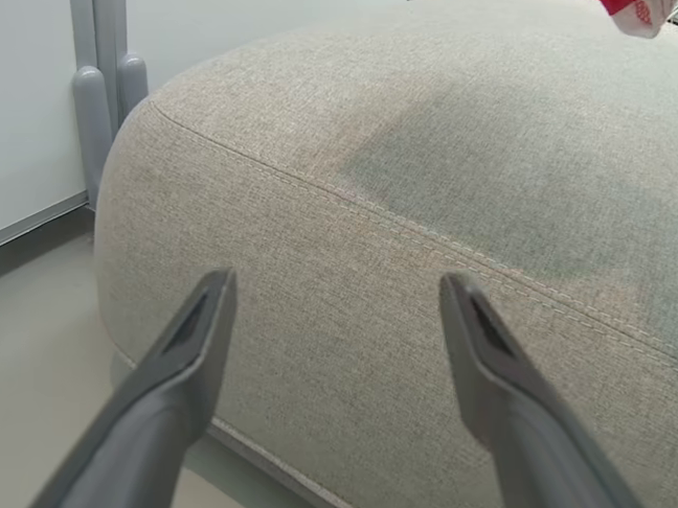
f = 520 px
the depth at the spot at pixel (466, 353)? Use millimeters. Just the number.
92

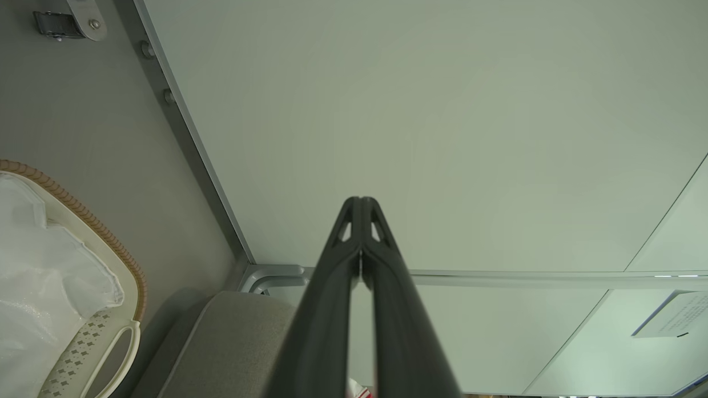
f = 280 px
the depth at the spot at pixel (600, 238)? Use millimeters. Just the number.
686

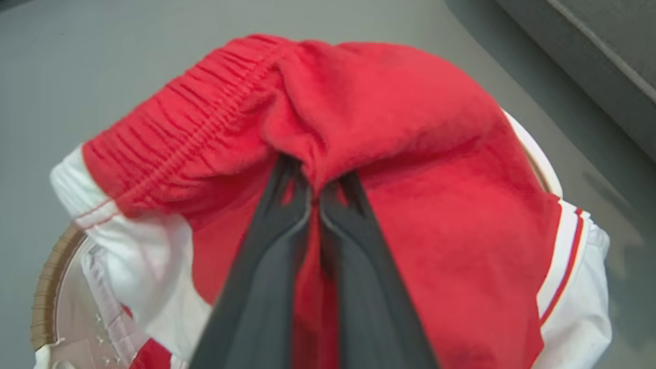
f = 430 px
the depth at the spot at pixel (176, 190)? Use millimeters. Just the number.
96

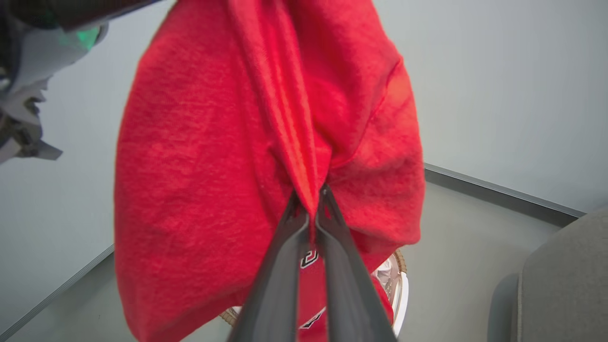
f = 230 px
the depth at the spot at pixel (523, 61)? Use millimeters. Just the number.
410

